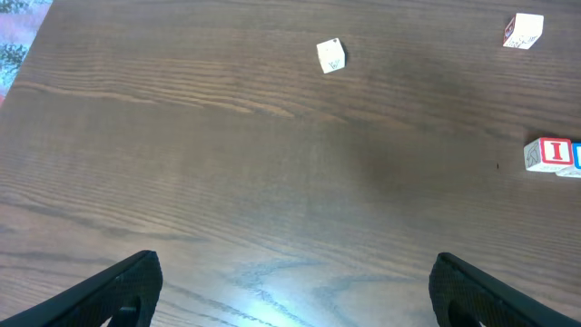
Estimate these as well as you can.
How far away does the white block at (x=329, y=49) sit from the point where this was shot (inches)?
I'd estimate 15.5 inches.
Measure the width of the white block at (x=329, y=49) from the image. Report lengths in inches.
Best guess: 1.3 inches.
